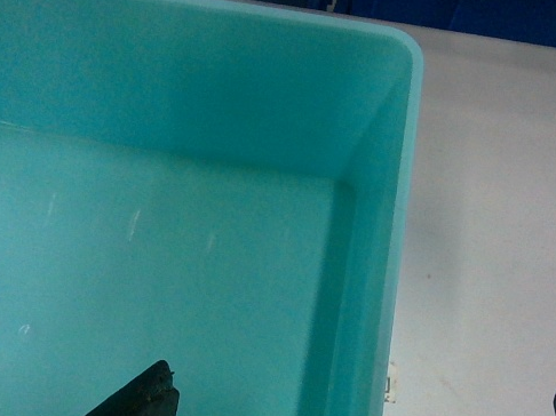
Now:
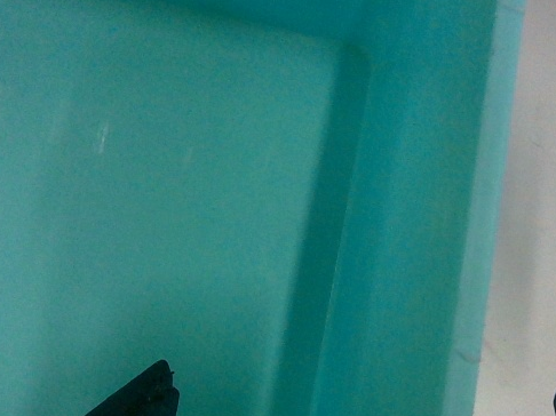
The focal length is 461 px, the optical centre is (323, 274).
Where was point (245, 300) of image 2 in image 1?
[272, 357]
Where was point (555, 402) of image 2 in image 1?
on the gripper
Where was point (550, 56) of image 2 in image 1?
[479, 178]
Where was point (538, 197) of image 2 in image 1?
[477, 276]
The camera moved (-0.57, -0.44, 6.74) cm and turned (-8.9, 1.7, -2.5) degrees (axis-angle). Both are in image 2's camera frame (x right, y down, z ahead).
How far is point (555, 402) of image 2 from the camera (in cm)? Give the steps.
In image 1: it moves with the camera, so can't triangulate
Depth by eye ≈ 9.9 cm
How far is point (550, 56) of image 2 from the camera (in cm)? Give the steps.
In image 1: (479, 178)
Lens distortion: small
With the camera's turn undone = (479, 178) rotated by (8.9, -1.7, 2.5) degrees = (476, 109)
Disparity in x = 476 - 550 = -74 px
Pixels from centre = 476 - 323 = 153 px
Depth = (focal length * move right - pixels from centre * move ahead) / disparity = (461 * (-0.57) - 153 * 6.74) / (-74) = (-262.77 - 1031.22) / (-74) = -1293.99 / (-74) = 17.5 cm
